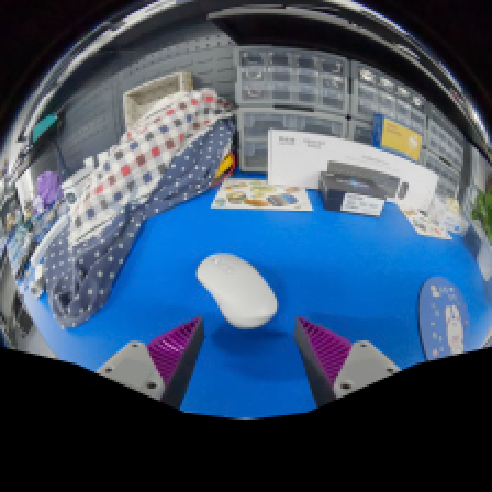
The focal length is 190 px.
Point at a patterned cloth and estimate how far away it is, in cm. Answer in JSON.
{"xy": [135, 168], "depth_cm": 30.0}
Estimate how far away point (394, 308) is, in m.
0.198
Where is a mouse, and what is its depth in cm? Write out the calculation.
Pixel: (242, 295)
Edge pixels: (218, 304), (258, 273)
Span in pixels = √((258 - 218)² + (304 - 273)²) = 51 px
Real span ≈ 5.8 cm
Distance = focal length · real span / span in pixels = 190 · 5.8 / 51 = 21.6 cm
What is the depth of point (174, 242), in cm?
31.3
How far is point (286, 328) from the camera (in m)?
0.200
